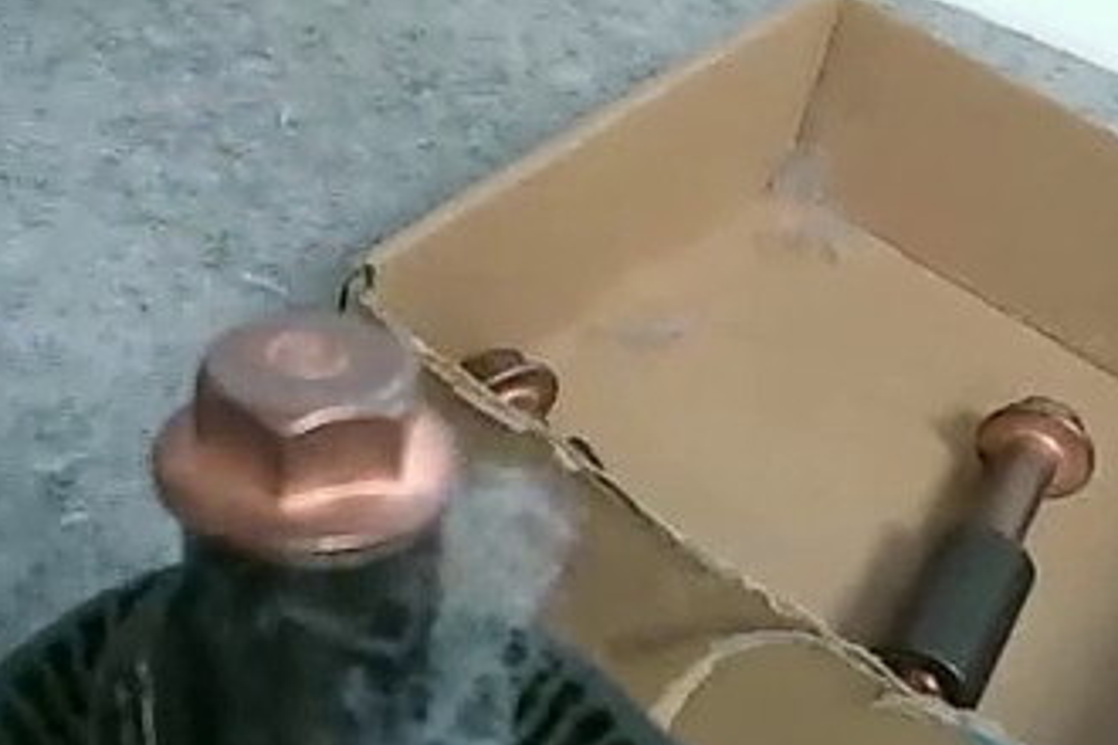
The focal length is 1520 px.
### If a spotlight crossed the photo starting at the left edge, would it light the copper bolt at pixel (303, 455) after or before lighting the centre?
Before

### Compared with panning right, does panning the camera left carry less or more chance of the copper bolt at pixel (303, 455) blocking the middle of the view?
More

